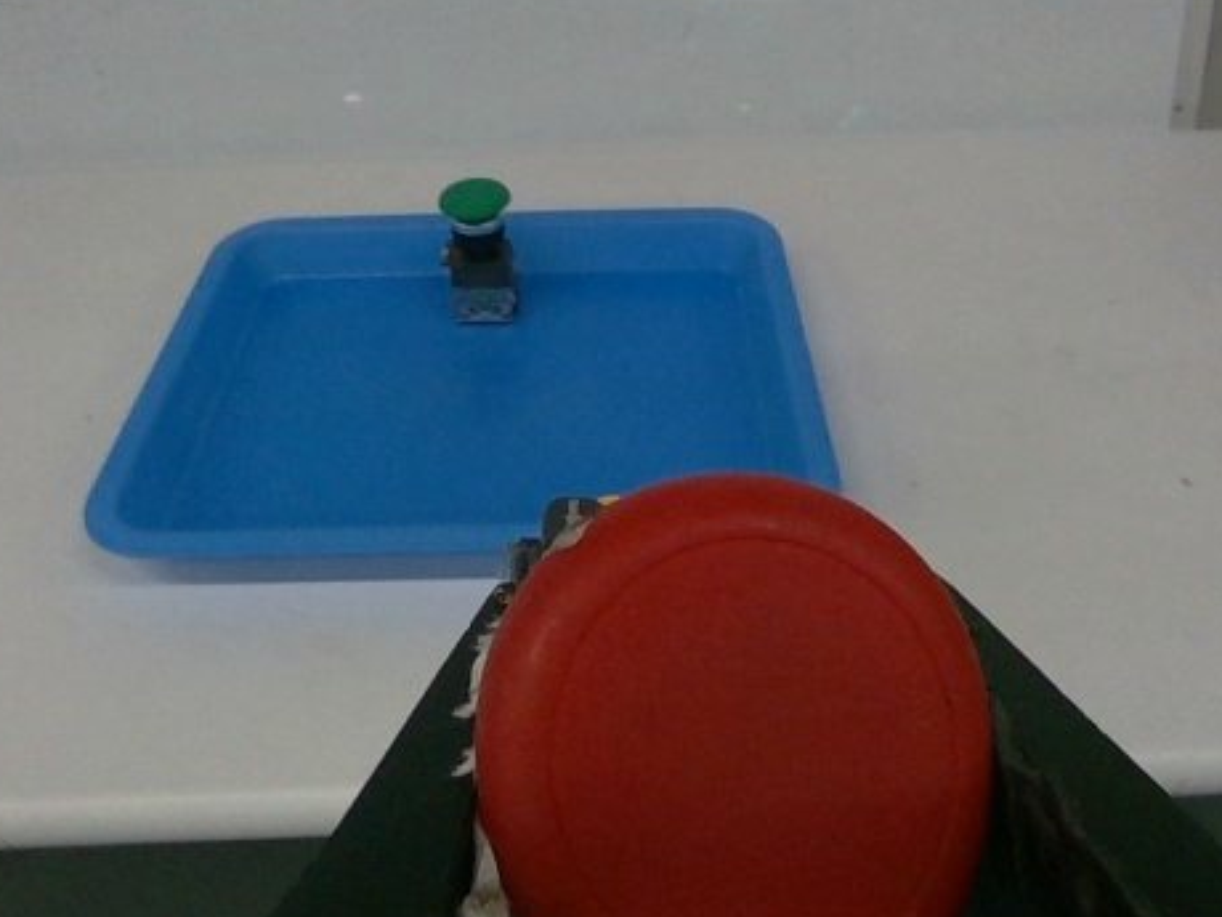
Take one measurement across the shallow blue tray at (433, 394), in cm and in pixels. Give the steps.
Physical size ≈ 32.3 cm
Opposite edges: (136, 403), (813, 383)
Apparent size = √((813 - 136)² + (403 - 383)²) = 677 px
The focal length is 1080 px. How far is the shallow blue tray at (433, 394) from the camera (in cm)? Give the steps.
Depth = focal length · physical size / apparent size = 1080 · 32.3 / 677 = 51.5 cm
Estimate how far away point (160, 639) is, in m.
0.445
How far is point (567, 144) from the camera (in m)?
0.784
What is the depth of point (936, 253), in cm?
65.2
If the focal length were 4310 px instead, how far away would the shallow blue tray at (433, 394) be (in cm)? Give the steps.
Depth = focal length · physical size / apparent size = 4310 · 32.3 / 677 = 205.6 cm
